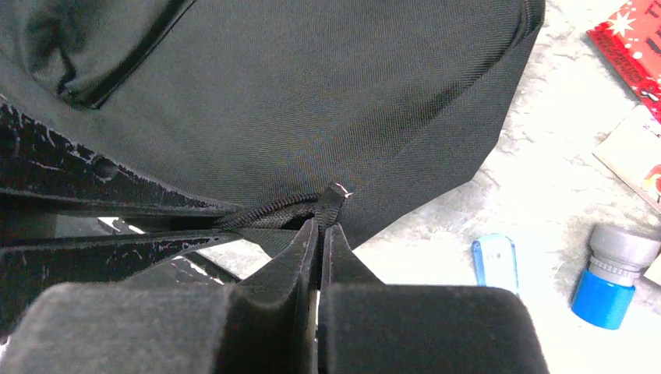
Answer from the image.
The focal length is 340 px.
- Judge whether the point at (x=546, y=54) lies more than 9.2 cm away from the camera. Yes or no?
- yes
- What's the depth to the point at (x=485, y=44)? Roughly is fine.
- about 20 cm
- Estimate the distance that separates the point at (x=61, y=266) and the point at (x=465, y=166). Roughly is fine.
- about 17 cm
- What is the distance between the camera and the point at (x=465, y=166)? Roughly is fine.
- about 18 cm
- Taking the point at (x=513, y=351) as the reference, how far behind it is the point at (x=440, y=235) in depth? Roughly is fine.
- about 21 cm
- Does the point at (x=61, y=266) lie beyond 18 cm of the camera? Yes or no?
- no
